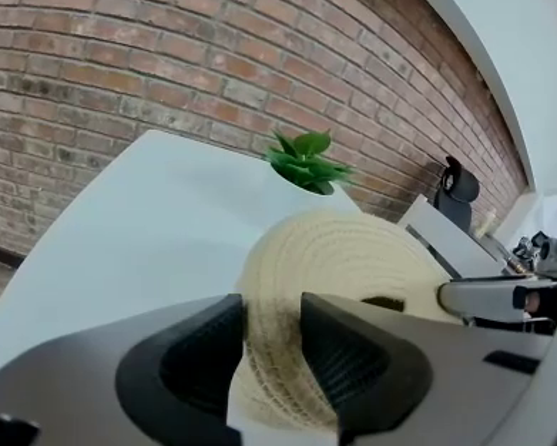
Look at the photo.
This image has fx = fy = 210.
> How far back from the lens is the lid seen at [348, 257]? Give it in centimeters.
It's 14.0 cm away.
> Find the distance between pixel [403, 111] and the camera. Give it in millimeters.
The depth is 641 mm.
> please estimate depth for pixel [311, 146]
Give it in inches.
I'd say 10.9 in.
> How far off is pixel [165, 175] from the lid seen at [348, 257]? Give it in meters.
Estimated: 0.338 m.
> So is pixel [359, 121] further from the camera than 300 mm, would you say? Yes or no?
yes
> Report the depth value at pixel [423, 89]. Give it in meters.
It's 0.601 m away.
